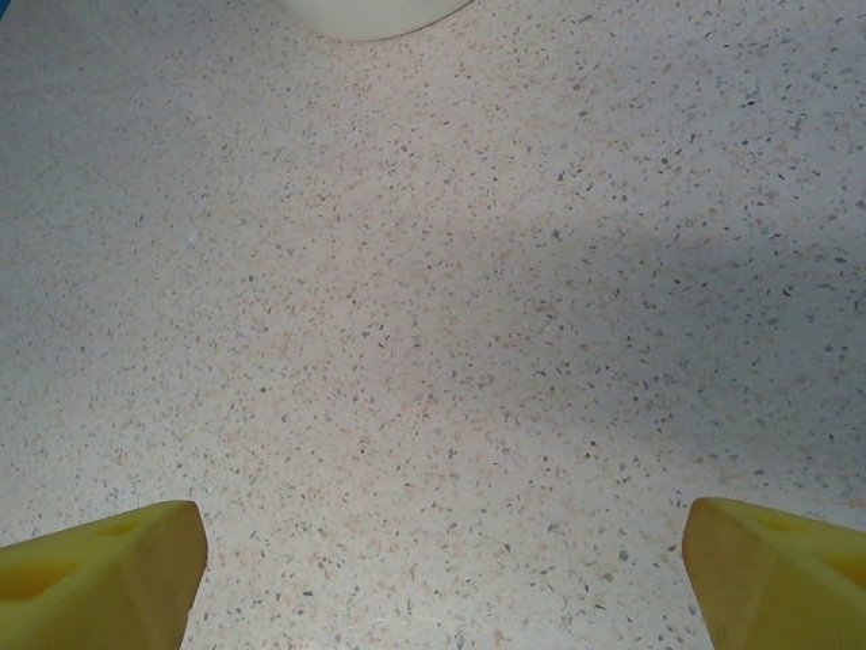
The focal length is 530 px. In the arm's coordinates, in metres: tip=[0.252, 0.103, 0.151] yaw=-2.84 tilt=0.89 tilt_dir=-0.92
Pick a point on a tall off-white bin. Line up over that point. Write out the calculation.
Tall off-white bin: at (366, 20)
Spot straight below the gripper: (577, 526)
Offset right in the image ≈ -0.095 m
Offset up in the image ≈ 0.295 m
Image right, in the arm's axes = (cos(yaw), sin(yaw)) = (cos(-2.84), sin(-2.84)) = (-0.955, -0.297)
Image up, in the arm's axes = (-sin(yaw), cos(yaw)) = (0.297, -0.955)
Move = offset right × image right + offset up × image up = -0.095 × (-0.955, -0.297) + 0.295 × (0.297, -0.955) = (0.178, -0.254) m
Target = tip + move = (0.252, 0.103) + (0.178, -0.254) = (0.430, -0.151) m
Length of the move = √(0.178² + (-0.254)²) = 0.310 m
Lined up already (within 0.02 m)? 0.310 ≥ 0.02, so no
